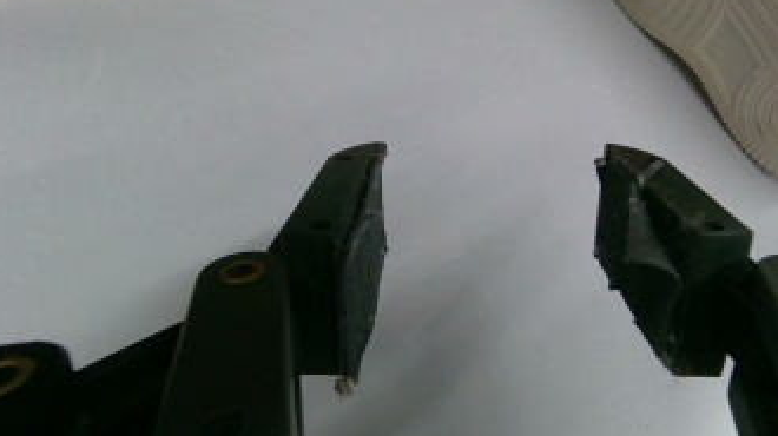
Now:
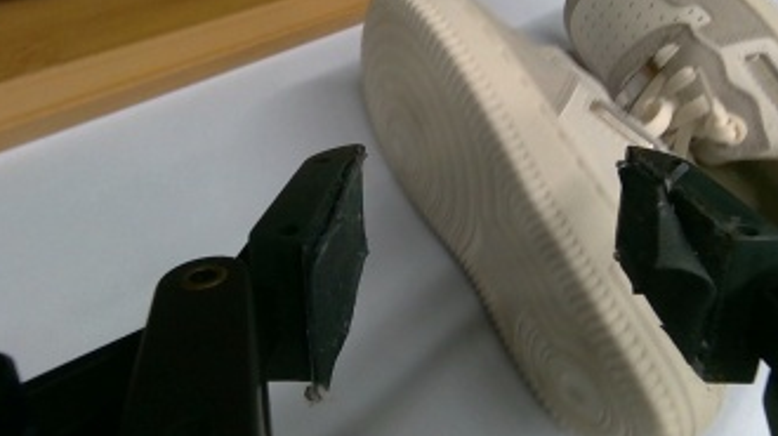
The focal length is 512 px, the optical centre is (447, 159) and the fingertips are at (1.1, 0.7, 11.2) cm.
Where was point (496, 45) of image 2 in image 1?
out of view
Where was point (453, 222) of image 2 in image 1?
[690, 19]
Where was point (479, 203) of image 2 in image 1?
out of view
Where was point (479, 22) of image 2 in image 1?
out of view
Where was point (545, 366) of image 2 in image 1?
[768, 114]
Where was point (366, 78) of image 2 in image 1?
out of view
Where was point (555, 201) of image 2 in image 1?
out of view
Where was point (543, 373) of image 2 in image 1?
[763, 122]
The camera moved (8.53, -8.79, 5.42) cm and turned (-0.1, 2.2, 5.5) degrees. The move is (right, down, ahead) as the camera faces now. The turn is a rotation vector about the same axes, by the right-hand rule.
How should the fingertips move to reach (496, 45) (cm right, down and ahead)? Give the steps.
Match in image 1: out of view, so can't triangulate
Depth ~ 14.1 cm
Right of the camera = (x - centre x) * depth / focal length = (496 - 447) * 14.1 / 512 = 1.3 cm
Down from the camera = (y - centre y) * depth / focal length = (45 - 159) * 14.1 / 512 = -3.1 cm
Offset = (right, down, depth) - fingertips = (1.3, -3.1, 14.1) - (1.1, 0.7, 11.2) = (0.2, -3.8, 2.9) cm
Would closing now pinch that exact spot? no
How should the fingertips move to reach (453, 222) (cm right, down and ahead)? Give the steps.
Match in image 1: (690, 19)
Lens distortion: small
With the camera's turn undone = (690, 19) rotated by (0.1, -2.2, -5.5) degrees = (652, -1)
Disparity in y = -1 - 222 = -223 px
Pixels from centre = -1 - 159 = -160 px
Depth = (focal length * move down - pixels from centre * move ahead) / disparity = (512 * (-8.79) - (-160) * 5.42) / (-223) = (-4500.48 - (-867.2)) / (-223) = -3633.28 / (-223) = 16.3 cm
Right of the camera = (x - centre x) * depth / focal length = (453 - 447) * 16.3 / 512 = 0.2 cm
Down from the camera = (y - centre y) * depth / focal length = (222 - 159) * 16.3 / 512 = 2.0 cm
Offset = (right, down, depth) - fingertips = (0.2, 2.0, 16.3) - (1.1, 0.7, 11.2) = (-0.9, 1.3, 5.1) cm
Would closing now pinch that exact spot? no
